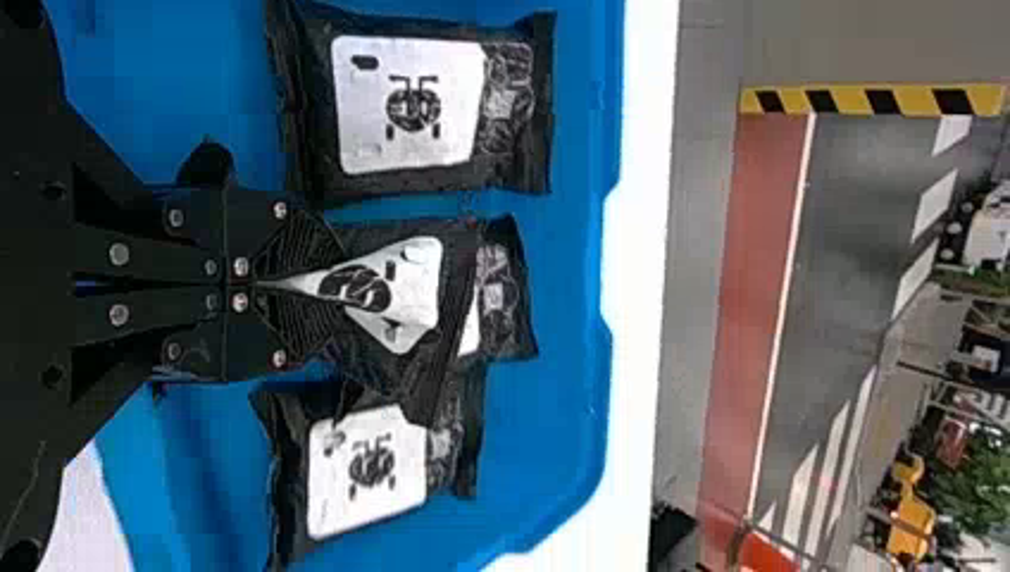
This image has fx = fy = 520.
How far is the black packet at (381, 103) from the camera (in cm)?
24.5
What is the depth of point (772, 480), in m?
3.911
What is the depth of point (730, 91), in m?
2.035
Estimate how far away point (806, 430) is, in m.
4.253
